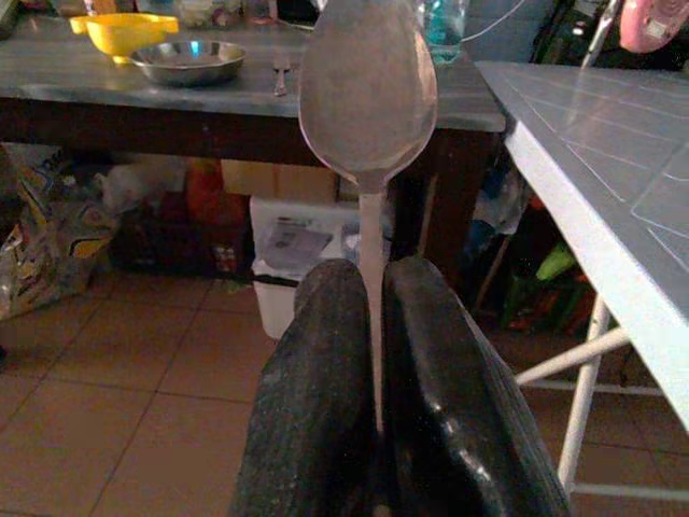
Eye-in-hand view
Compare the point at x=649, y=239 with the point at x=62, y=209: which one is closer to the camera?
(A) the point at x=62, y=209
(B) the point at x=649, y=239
(B) the point at x=649, y=239
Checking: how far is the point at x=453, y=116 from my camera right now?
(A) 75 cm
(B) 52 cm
(B) 52 cm
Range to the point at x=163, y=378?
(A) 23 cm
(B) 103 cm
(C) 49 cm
(B) 103 cm
